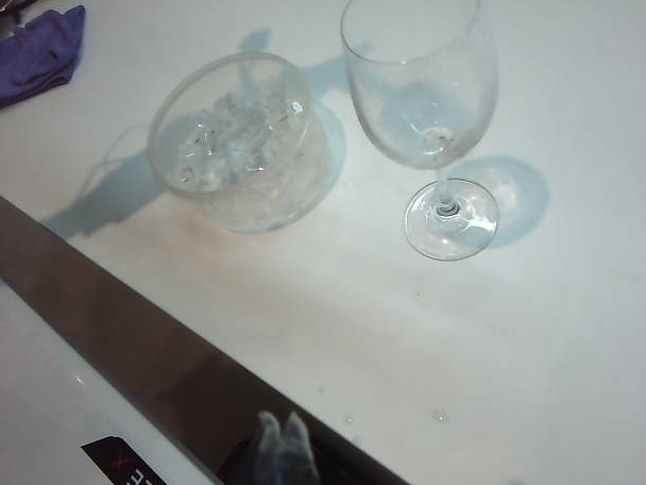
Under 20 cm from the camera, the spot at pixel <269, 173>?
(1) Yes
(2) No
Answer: (2) No
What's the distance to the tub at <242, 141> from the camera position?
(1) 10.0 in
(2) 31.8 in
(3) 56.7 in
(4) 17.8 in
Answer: (4) 17.8 in
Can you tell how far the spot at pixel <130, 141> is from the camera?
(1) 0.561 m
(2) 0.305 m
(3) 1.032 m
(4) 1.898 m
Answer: (1) 0.561 m
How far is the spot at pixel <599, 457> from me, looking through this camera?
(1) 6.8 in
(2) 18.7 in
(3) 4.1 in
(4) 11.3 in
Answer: (4) 11.3 in
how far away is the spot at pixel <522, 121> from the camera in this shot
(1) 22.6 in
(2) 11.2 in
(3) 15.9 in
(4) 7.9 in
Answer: (3) 15.9 in
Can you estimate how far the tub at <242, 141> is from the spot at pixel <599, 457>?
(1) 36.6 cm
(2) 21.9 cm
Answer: (1) 36.6 cm
